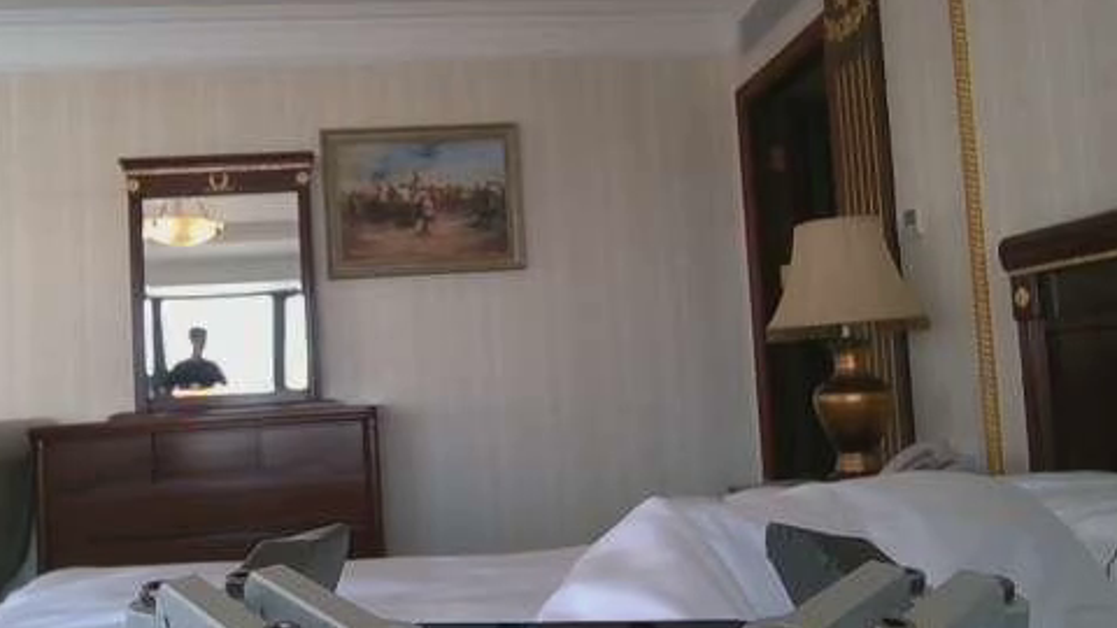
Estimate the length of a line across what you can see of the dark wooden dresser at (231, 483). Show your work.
Actual span: about 111.7 cm
Edge pixels: (38, 493), (378, 477)
Span in the image = sqrt((378 - 38)^2 + (493 - 477)^2) = 340 px
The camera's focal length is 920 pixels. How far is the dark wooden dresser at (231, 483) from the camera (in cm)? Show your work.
Depth = focal length * actual span / span in the image = 920 * 111.7 / 340 = 302.2 cm
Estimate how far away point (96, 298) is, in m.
3.524
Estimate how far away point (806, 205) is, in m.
3.698
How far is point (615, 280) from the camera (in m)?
3.774
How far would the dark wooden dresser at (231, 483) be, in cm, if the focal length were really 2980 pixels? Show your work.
Depth = focal length * actual span / span in the image = 2980 * 111.7 / 340 = 979.0 cm
